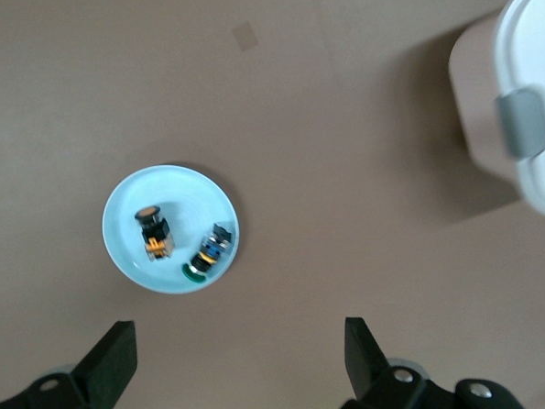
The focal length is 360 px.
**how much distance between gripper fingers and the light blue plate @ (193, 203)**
343 mm

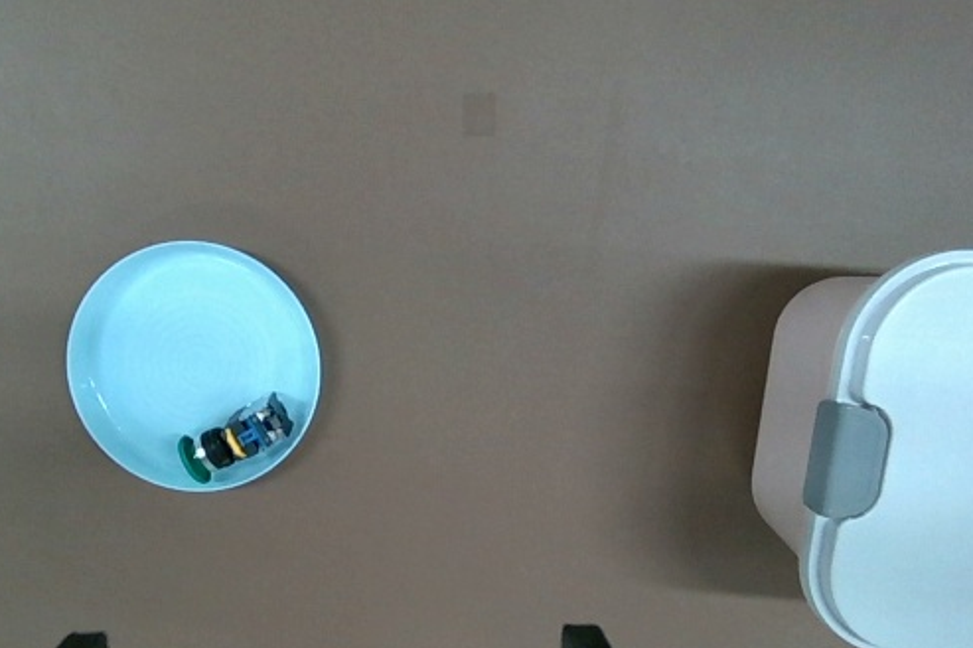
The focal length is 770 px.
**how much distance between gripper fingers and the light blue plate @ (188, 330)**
432 mm

